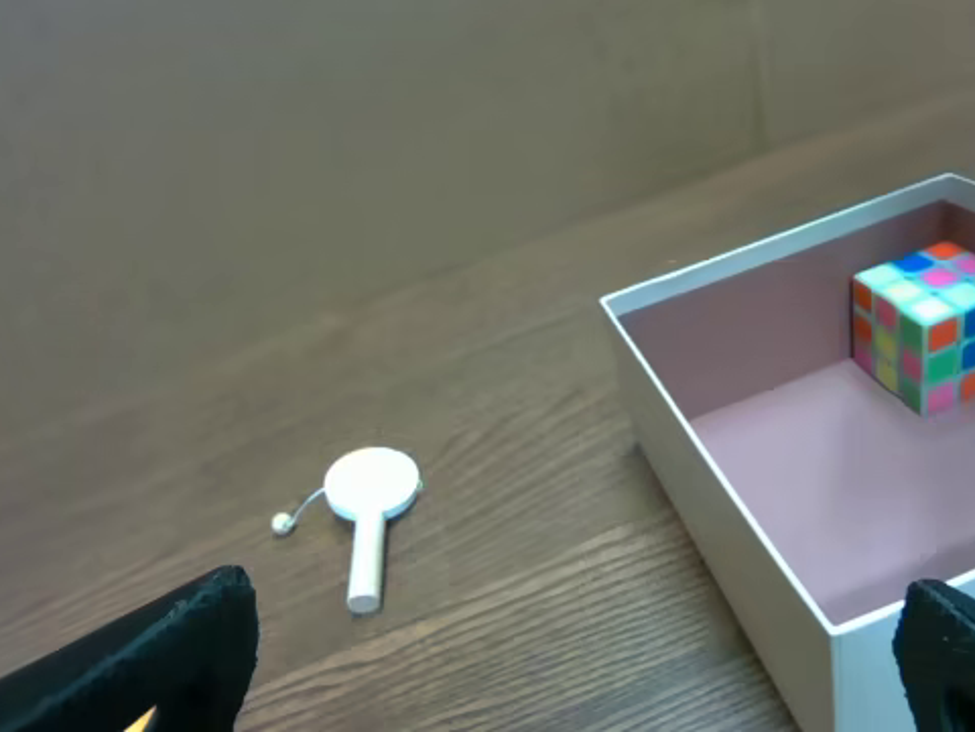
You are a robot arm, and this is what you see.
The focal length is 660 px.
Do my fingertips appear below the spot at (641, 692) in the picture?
No.
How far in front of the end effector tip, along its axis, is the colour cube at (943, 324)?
About 0.203 m along the axis.
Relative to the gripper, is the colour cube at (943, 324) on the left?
No
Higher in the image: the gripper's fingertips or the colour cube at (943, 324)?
In the image, the colour cube at (943, 324) appears higher than the gripper's fingertips.
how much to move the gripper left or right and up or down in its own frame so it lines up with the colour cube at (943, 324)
It's 0.163 m to the right and 0.040 m down in the gripper's frame.
